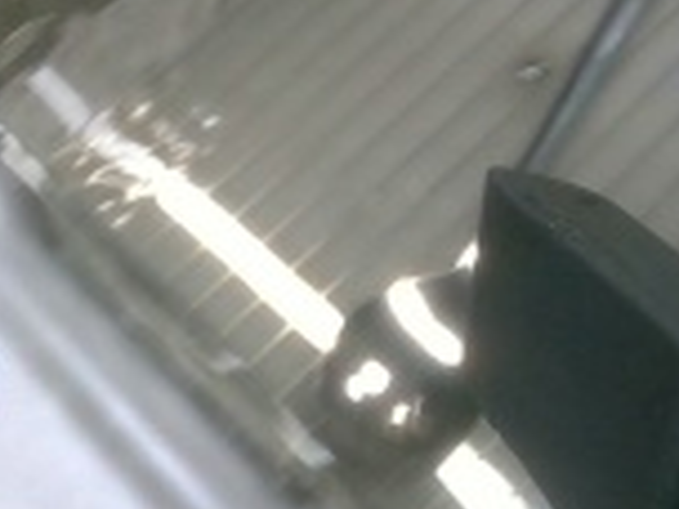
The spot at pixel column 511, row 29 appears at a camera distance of 0.28 metres.
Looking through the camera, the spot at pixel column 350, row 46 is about 0.28 metres away.
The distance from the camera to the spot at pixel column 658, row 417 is 0.08 metres.
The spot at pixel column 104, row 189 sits 0.26 metres from the camera.
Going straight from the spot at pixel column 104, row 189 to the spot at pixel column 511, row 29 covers 0.12 metres.
